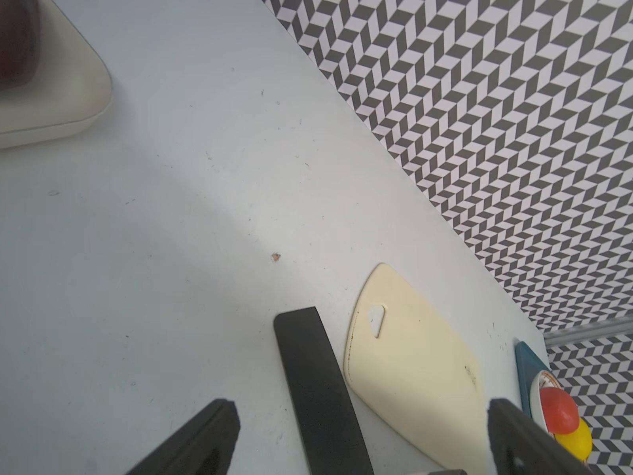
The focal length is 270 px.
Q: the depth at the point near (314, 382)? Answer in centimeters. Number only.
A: 25.0
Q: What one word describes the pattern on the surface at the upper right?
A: Geometric
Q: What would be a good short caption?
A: Cutting board and black bar on pale surface
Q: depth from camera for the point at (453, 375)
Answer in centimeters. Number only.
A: 39.8
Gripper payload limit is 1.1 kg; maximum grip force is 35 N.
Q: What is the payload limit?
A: 1.1 kg
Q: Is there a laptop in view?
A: No, there is no laptop in view.
